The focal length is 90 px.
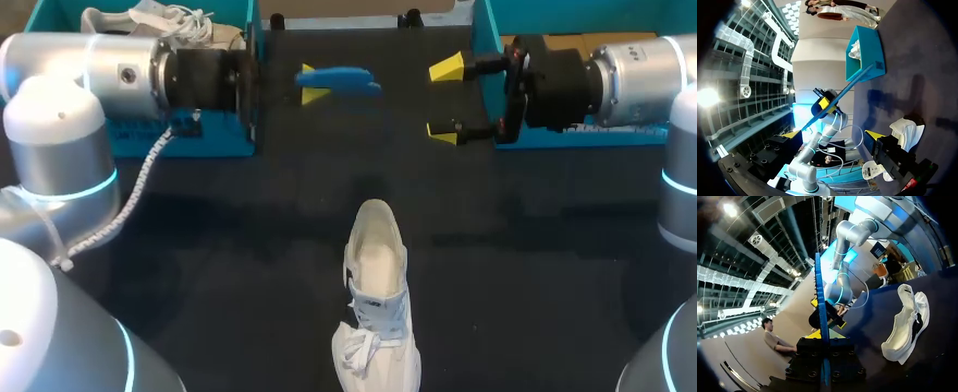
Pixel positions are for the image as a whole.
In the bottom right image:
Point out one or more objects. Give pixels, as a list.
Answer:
- white shoe [905,320]
- insole [896,337]

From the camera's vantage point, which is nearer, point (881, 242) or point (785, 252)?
point (881, 242)

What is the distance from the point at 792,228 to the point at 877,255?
13.848 ft

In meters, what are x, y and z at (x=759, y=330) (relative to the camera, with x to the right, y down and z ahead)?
(-1.657, 0.850, 1.523)

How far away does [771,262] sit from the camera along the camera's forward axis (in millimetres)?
3428

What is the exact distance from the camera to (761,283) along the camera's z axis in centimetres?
369.2

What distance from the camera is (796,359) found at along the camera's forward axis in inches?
2.29

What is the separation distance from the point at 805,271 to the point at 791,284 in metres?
1.502

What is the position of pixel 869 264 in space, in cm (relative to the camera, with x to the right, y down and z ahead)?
(123.0, -89.4, 214.0)

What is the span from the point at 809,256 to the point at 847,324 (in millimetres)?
6183

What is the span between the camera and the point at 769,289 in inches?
177.78

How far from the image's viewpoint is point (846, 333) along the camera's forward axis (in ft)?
2.122

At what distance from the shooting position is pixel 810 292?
8.184 feet

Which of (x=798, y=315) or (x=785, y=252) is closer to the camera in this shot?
(x=798, y=315)

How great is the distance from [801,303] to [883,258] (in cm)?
287.0

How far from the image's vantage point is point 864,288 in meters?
2.228

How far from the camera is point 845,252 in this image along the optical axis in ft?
1.752

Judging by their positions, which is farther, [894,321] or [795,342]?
[795,342]
